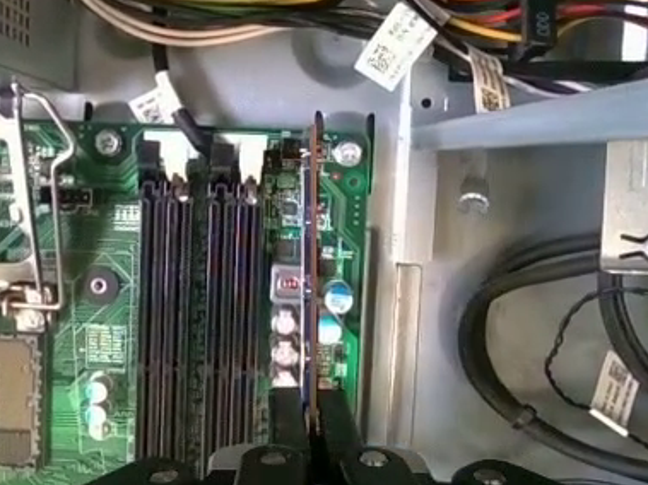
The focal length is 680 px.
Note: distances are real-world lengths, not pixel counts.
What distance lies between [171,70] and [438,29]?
84 millimetres

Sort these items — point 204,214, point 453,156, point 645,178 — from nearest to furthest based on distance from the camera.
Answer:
1. point 645,178
2. point 204,214
3. point 453,156

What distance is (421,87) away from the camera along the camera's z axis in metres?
0.207

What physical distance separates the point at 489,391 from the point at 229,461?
12.1 cm

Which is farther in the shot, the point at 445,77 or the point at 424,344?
the point at 424,344

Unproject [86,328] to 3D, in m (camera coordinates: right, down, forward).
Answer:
(-0.073, 0.026, 0.203)

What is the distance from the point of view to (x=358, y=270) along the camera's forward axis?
0.208 m

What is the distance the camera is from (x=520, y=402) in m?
0.233

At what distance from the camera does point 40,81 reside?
0.171m

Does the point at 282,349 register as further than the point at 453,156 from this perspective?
No

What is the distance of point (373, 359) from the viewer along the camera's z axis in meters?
0.222

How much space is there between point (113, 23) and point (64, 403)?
0.381ft

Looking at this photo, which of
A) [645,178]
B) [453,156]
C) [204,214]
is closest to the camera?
[645,178]

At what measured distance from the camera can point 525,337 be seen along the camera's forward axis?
23.1 centimetres

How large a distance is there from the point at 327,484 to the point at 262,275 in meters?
0.080

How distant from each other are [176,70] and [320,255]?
0.072 metres

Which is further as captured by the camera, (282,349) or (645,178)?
(282,349)

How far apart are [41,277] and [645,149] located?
6.49 inches

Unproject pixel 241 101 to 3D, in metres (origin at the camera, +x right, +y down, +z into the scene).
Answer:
(-0.026, -0.044, 0.208)

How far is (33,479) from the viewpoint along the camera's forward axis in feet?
0.679

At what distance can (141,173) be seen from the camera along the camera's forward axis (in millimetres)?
182

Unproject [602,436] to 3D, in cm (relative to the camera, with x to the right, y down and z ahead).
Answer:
(9.0, 6.3, 23.1)

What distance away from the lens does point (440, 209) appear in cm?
22.2
